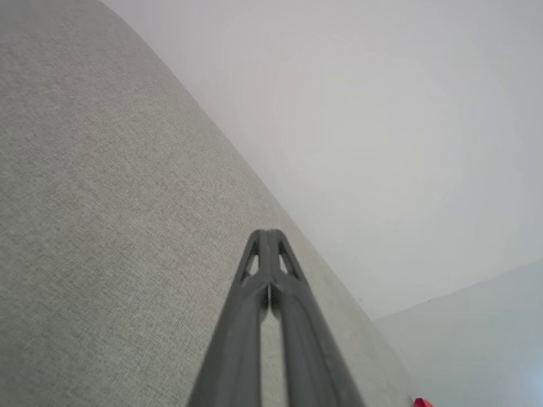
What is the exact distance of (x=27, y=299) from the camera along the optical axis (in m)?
0.14

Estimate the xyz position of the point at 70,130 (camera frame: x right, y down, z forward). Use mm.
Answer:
(-153, -56, 207)

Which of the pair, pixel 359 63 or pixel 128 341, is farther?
pixel 359 63

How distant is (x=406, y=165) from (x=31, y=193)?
649mm

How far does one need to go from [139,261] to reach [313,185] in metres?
0.52

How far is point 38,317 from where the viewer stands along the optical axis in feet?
0.47

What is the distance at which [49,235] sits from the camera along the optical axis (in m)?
0.16

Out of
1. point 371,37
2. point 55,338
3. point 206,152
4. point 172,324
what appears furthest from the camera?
point 371,37

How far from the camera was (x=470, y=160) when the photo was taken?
0.60 m

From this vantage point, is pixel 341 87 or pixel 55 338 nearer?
pixel 55 338

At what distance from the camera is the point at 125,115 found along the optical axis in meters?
0.26

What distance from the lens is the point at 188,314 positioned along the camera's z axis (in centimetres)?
21.1

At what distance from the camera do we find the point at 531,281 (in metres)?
0.76

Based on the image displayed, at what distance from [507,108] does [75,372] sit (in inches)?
28.85

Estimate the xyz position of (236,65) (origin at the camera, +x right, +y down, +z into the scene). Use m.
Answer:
(-0.071, -0.282, 0.554)

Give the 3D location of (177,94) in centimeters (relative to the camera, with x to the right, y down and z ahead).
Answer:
(-13.2, -15.3, 38.3)

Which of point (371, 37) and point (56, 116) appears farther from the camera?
point (371, 37)

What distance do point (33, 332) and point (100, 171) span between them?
0.12 metres

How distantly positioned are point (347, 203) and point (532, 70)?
1.409 feet

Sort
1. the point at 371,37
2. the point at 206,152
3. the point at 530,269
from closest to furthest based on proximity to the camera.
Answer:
1. the point at 206,152
2. the point at 371,37
3. the point at 530,269

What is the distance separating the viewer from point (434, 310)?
2.840ft

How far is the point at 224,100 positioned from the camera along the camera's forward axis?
1.946 feet

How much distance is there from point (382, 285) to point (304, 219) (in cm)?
32.9
